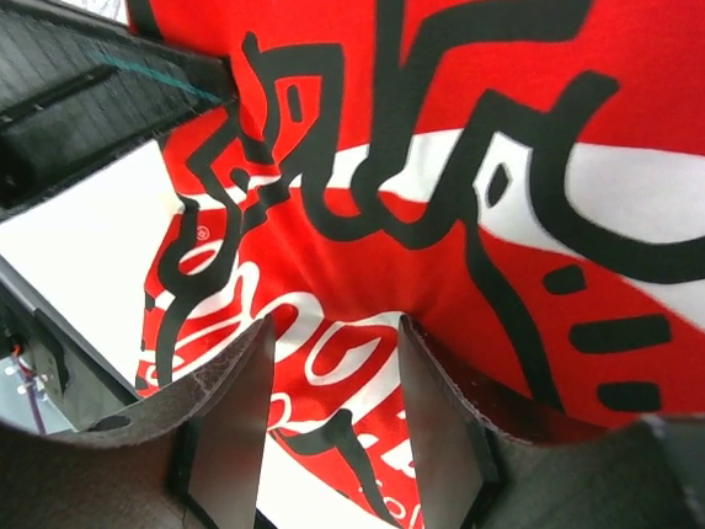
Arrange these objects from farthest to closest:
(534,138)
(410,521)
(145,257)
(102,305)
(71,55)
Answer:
(102,305) → (145,257) → (410,521) → (71,55) → (534,138)

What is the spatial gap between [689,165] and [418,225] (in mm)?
56

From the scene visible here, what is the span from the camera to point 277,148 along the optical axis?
0.465ft

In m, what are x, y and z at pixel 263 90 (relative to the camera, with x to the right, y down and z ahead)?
(-0.026, -0.051, 0.140)

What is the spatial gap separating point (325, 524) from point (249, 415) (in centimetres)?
17.6

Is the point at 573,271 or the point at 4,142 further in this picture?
the point at 4,142

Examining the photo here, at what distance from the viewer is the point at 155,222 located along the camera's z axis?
0.812ft

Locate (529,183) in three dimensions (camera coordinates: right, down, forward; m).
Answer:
(0.038, -0.017, 0.103)

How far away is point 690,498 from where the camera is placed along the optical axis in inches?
1.26

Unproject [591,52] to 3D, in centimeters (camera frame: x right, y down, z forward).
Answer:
(4.4, -3.9, 8.8)

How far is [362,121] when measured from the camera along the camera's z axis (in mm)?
119

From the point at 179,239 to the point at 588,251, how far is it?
0.463 ft

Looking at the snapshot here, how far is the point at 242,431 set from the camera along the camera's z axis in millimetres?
103

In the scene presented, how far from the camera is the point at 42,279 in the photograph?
1.264ft

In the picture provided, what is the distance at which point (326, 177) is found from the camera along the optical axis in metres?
0.132

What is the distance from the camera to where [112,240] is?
0.284 meters

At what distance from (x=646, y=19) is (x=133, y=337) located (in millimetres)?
317

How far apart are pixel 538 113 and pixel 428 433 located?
2.81 inches

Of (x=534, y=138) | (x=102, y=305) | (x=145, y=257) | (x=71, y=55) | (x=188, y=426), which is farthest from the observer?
(x=102, y=305)

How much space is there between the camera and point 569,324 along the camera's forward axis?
4.33 inches

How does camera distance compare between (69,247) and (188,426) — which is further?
(69,247)

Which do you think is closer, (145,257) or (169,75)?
(169,75)

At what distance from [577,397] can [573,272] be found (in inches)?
1.21
